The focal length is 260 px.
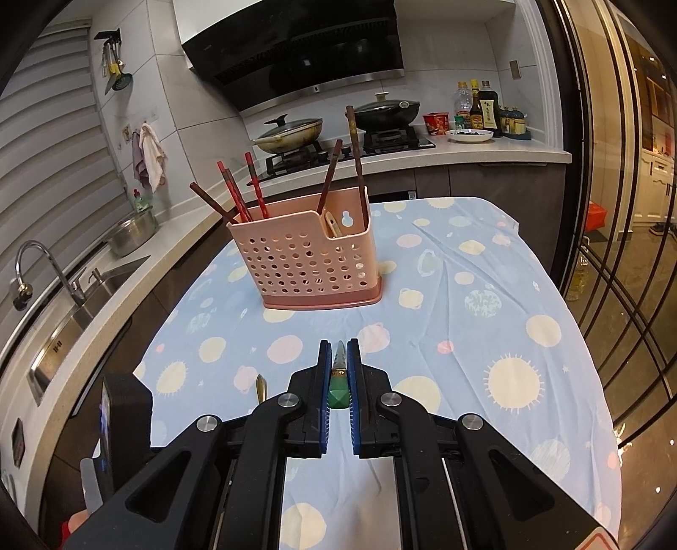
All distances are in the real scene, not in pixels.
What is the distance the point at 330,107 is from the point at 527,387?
1.419 meters

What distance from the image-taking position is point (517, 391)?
20.1 centimetres

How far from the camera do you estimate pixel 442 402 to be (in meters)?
0.221

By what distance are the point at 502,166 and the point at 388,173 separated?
1.350 feet

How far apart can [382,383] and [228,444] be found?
0.185 ft

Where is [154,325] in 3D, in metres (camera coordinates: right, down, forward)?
(-0.483, 0.108, 0.553)

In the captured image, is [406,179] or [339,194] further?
[406,179]

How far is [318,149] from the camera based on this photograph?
1.151 m

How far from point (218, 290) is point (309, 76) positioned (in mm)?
1145

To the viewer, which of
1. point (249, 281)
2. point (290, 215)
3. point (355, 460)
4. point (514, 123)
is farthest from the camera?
point (514, 123)

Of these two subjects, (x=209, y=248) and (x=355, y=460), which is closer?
(x=355, y=460)

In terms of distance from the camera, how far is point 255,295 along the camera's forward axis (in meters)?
0.438

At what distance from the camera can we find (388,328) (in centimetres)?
31.5

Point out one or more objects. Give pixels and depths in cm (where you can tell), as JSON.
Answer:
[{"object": "pink perforated utensil holder", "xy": [311, 254], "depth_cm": 32.5}, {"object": "green chopstick", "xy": [339, 387], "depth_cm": 10.0}, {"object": "sink", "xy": [90, 294]}]

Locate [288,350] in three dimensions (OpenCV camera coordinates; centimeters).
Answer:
(-6.6, 8.4, 32.3)

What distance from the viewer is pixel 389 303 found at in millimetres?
349

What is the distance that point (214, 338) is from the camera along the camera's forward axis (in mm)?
370

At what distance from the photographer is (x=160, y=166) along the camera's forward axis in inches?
32.58
